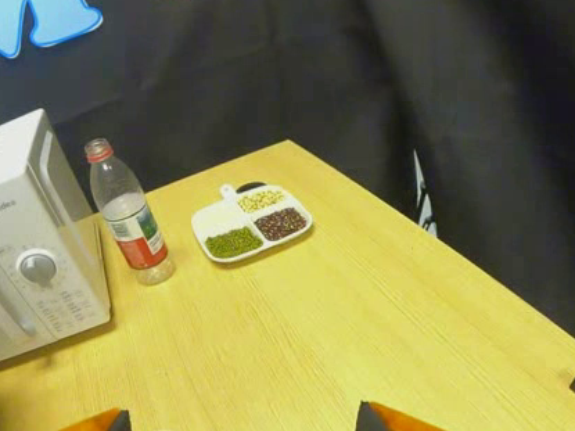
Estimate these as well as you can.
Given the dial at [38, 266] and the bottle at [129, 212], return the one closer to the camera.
dial

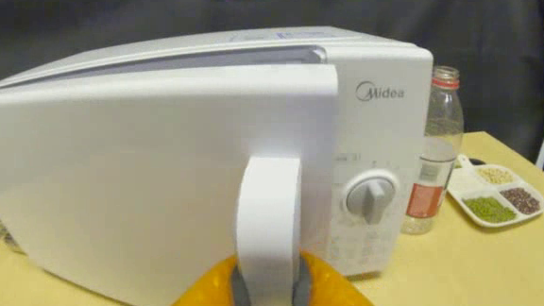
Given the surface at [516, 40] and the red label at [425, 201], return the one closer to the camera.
red label at [425, 201]

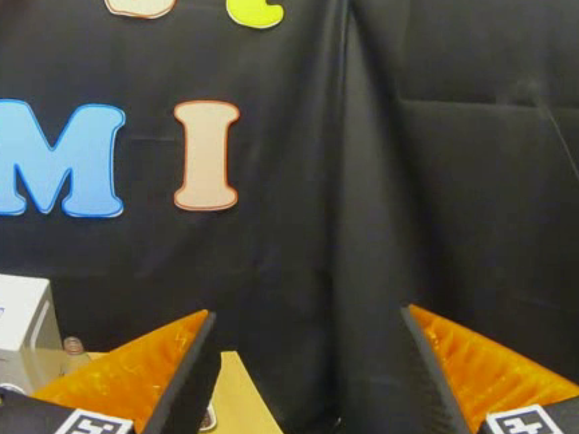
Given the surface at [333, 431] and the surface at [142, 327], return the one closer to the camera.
surface at [142, 327]

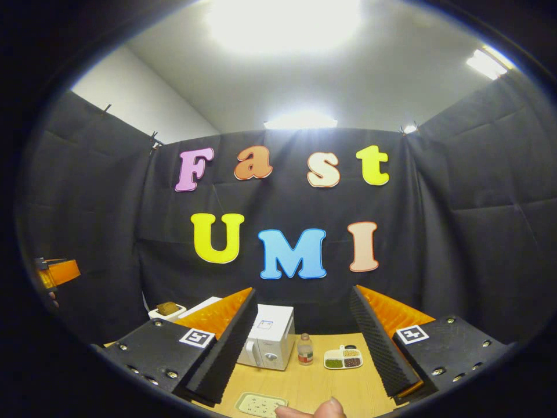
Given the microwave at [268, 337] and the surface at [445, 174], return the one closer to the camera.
microwave at [268, 337]

